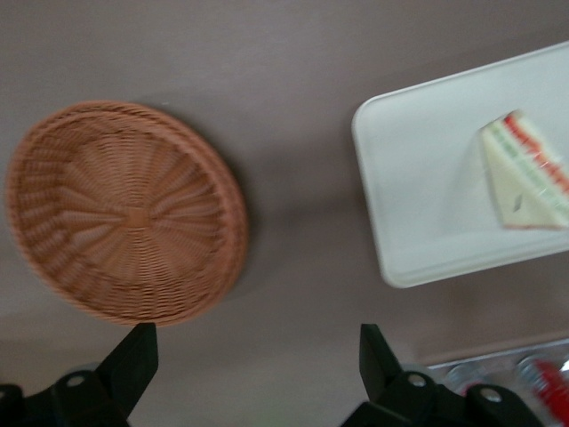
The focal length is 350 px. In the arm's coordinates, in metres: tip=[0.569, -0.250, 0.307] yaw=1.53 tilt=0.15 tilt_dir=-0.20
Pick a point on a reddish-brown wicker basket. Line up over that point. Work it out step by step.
Reddish-brown wicker basket: at (127, 208)
Going straight down, the gripper lands at: (281, 186)
Offset right in the image ≈ -0.204 m
Offset up in the image ≈ -0.026 m
Image right, in the arm's axes = (cos(yaw), sin(yaw)) = (cos(1.53), sin(1.53)) = (0.041, 0.999)
Image up, in the arm's axes = (-sin(yaw), cos(yaw)) = (-0.999, 0.041)
Move = offset right × image right + offset up × image up = -0.204 × (0.041, 0.999) + (-0.026) × (-0.999, 0.041) = (0.018, -0.205) m
New position = tip + move = (0.569, -0.250) + (0.018, -0.205) = (0.587, -0.455) m
Distance to move = √(0.018² + (-0.205)²) = 0.206 m
Already lined up (within 0.02 m)? 0.206 ≥ 0.02, so no
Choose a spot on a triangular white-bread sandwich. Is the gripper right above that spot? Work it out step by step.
Triangular white-bread sandwich: at (528, 173)
Going straight down, the gripper lands at: (281, 186)
Offset right in the image ≈ 0.282 m
Offset up in the image ≈ 0.025 m
Image right, in the arm's axes = (cos(yaw), sin(yaw)) = (cos(1.53), sin(1.53)) = (0.041, 0.999)
Image up, in the arm's axes = (-sin(yaw), cos(yaw)) = (-0.999, 0.041)
Move = offset right × image right + offset up × image up = 0.282 × (0.041, 0.999) + 0.025 × (-0.999, 0.041) = (-0.013, 0.283) m
New position = tip + move = (0.569, -0.250) + (-0.013, 0.283) = (0.556, 0.033) m
Distance to move = √((-0.013)² + 0.283²) = 0.283 m
Lined up (within 0.02 m)? 0.283 ≥ 0.02, so no
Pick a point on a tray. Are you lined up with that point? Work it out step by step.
Tray: at (437, 227)
Going straight down, the gripper lands at: (281, 186)
Offset right in the image ≈ 0.213 m
Offset up in the image ≈ -0.059 m
Image right, in the arm's axes = (cos(yaw), sin(yaw)) = (cos(1.53), sin(1.53)) = (0.041, 0.999)
Image up, in the arm's axes = (-sin(yaw), cos(yaw)) = (-0.999, 0.041)
Move = offset right × image right + offset up × image up = 0.213 × (0.041, 0.999) + (-0.059) × (-0.999, 0.041) = (0.068, 0.210) m
New position = tip + move = (0.569, -0.250) + (0.068, 0.210) = (0.637, -0.040) m
Distance to move = √(0.068² + 0.210²) = 0.221 m
Lined up (within 0.02 m)? 0.221 ≥ 0.02, so no
